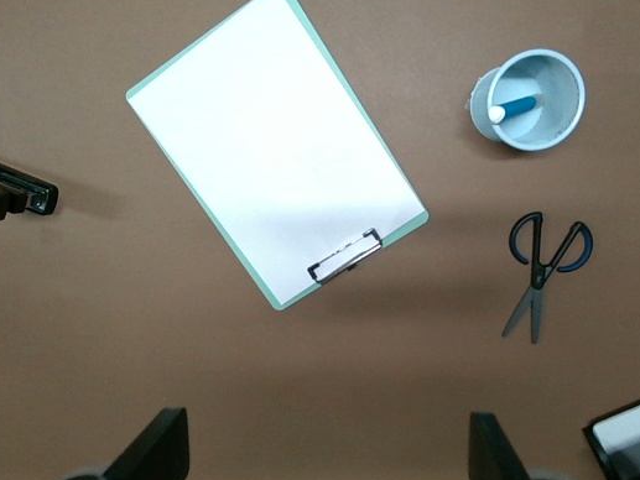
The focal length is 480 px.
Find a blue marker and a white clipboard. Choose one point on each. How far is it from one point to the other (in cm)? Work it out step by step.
Blue marker: at (514, 108), depth ≈ 50.2 cm
White clipboard: at (253, 111), depth ≈ 54.2 cm
Offset across the image ≈ 28.4 cm
Depth offset = 54.2 - 50.2 = 4.0 cm
Total distance = √(offset across the image² + depth offset²) = √(28.4² + 4.0²) = 28.7 cm
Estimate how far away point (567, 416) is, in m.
0.616
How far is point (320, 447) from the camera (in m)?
0.638
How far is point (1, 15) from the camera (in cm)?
52.8
